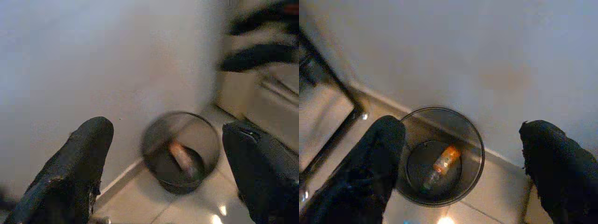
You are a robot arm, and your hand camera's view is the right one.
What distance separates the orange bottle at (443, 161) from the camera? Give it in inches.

26.1 inches from the camera.

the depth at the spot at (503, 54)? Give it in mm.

Depth: 272 millimetres.

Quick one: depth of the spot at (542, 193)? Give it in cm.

Approximately 7.8 centimetres.

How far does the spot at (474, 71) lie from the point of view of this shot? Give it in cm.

33.3 centimetres or so.

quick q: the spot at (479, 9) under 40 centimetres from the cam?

yes

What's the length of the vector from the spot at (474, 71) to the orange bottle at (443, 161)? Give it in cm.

It comes to 41.8 centimetres.

